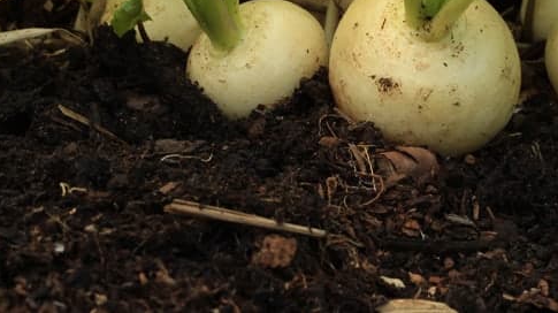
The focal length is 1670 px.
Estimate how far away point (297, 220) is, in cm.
59.3
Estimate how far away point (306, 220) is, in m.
0.594
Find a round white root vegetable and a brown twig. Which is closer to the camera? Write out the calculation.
Round white root vegetable: at (423, 73), depth ≈ 64.7 cm
Brown twig: at (239, 218), depth ≈ 58.5 cm
Compare the depths: 58.5 < 64.7
Closer: brown twig
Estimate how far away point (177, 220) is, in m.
0.583
